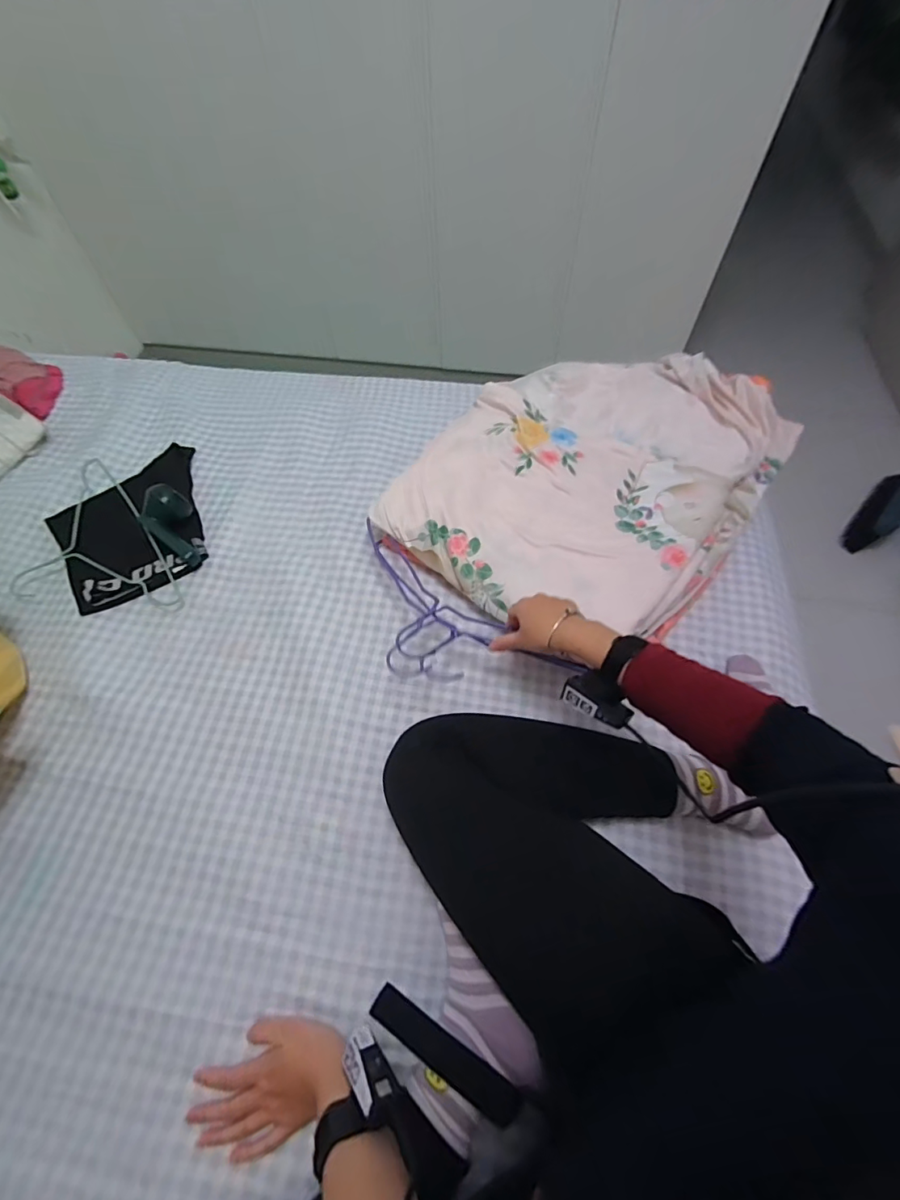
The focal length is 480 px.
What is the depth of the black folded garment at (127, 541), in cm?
81.6
